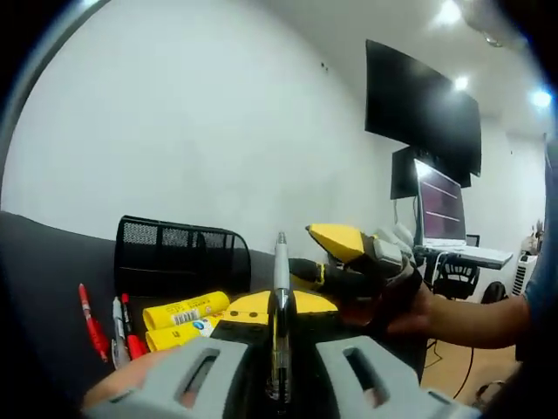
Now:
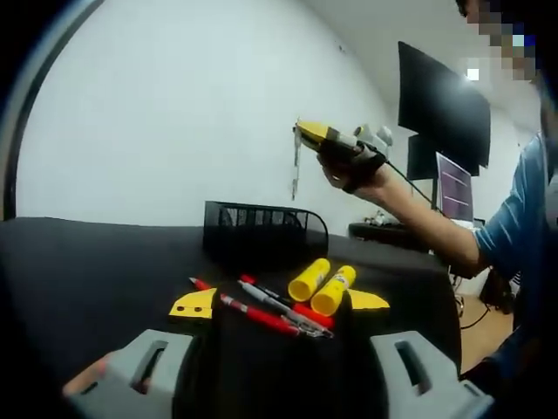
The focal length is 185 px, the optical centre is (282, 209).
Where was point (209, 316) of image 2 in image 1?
on the gripper
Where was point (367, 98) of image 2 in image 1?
[349, 115]
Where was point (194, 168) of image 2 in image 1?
[146, 184]
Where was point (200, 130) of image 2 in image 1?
[154, 146]
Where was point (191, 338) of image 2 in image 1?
on the gripper
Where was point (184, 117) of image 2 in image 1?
[140, 132]
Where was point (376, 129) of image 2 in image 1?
[359, 148]
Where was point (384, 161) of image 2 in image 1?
moved
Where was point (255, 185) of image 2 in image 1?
[210, 205]
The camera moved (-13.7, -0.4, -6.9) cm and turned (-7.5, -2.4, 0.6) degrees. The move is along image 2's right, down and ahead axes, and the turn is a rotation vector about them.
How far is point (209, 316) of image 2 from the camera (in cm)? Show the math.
Same point in image 1: it moves with the camera, so can't triangulate
Depth ≈ 7.8 cm
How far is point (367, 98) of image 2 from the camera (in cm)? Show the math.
Same point in image 1: (349, 115)
Lens distortion: too large to triangulate
Depth ≈ 139.4 cm
